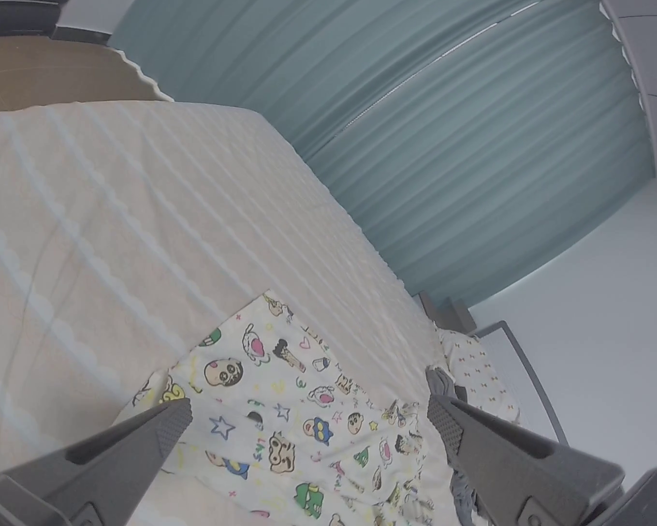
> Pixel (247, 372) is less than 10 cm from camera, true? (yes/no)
No
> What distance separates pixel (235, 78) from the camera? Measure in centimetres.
119.5
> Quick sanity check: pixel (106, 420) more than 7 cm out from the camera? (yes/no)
Yes
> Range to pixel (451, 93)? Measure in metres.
1.173
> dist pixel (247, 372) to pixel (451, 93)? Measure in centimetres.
160.2
